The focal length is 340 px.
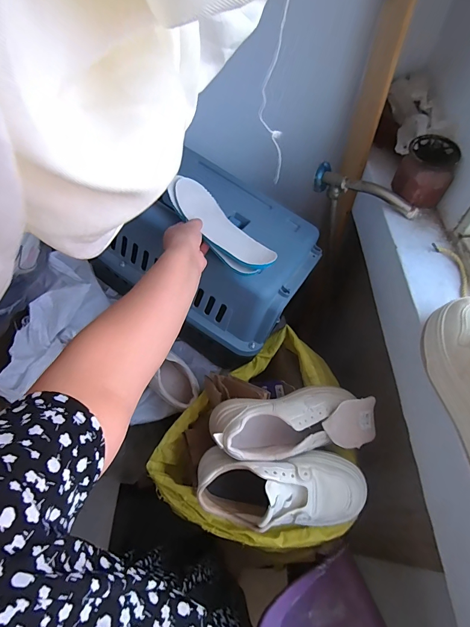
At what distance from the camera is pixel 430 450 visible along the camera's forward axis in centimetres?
45.8

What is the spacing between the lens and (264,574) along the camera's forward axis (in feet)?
3.395

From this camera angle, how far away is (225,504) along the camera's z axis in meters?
0.519

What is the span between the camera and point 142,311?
0.375 metres

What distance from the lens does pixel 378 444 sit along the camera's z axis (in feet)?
2.568

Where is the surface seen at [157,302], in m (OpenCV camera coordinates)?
(-0.089, -0.013, 0.387)

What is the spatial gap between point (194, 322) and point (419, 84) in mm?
610

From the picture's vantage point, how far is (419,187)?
56.6 cm

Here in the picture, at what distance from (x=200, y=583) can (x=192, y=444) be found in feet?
0.647

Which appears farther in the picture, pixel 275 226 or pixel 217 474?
pixel 275 226

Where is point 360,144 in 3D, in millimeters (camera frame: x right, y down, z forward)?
(255, -343, 684)

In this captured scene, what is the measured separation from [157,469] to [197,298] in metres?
0.311

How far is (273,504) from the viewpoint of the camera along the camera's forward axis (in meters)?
0.436

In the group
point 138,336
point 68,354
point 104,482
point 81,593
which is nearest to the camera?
point 81,593

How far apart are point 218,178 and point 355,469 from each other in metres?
0.591

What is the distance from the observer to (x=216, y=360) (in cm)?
79.3

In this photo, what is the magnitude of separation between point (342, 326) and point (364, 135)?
1.704 ft

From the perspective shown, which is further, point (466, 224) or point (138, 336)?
point (466, 224)

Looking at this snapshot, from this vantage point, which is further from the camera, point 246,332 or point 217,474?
point 246,332

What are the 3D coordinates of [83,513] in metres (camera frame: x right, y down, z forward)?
(-0.511, 0.675, 1.137)

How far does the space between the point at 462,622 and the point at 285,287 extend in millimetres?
481

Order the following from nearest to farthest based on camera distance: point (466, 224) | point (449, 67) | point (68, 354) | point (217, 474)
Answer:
point (68, 354), point (217, 474), point (466, 224), point (449, 67)

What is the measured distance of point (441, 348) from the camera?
41.7 cm
